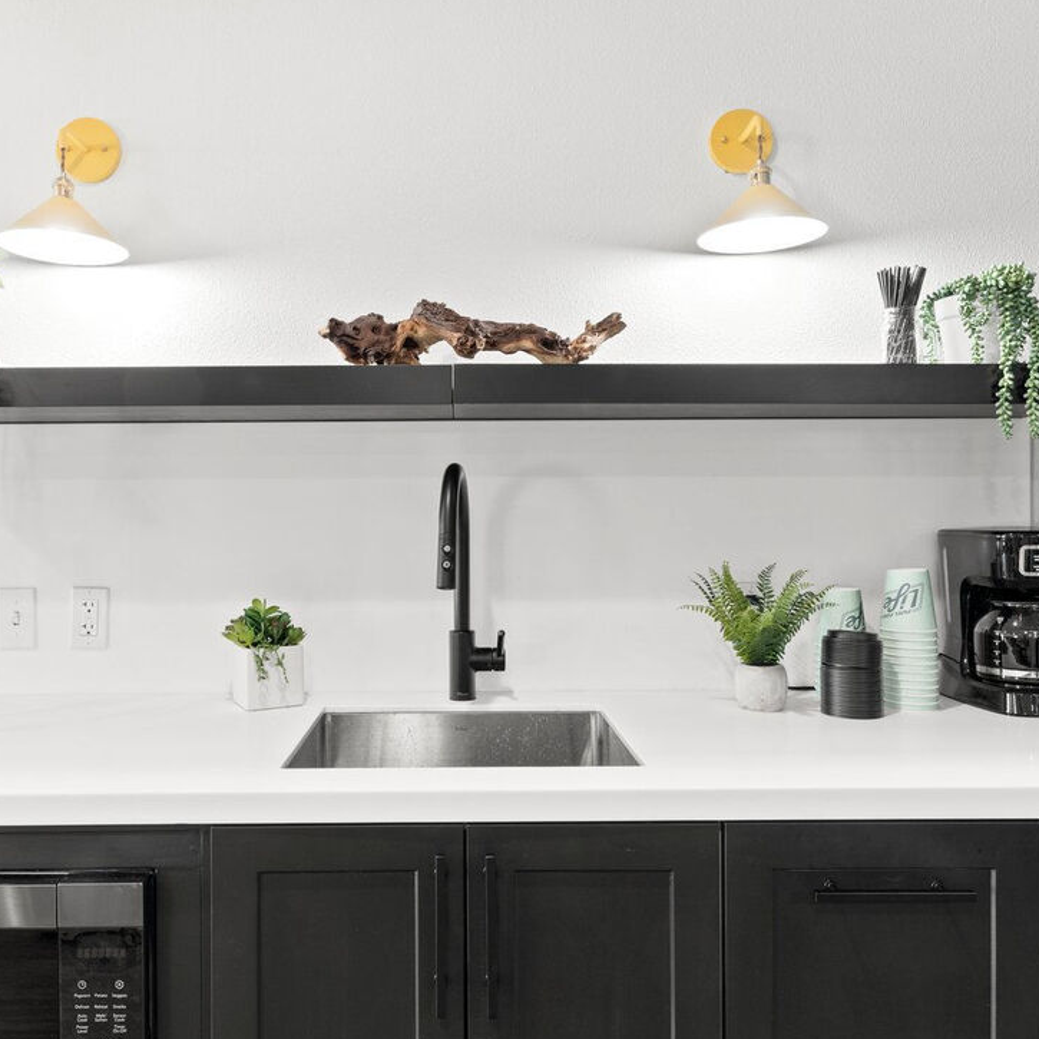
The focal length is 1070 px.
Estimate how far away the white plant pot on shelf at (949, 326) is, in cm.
198.6
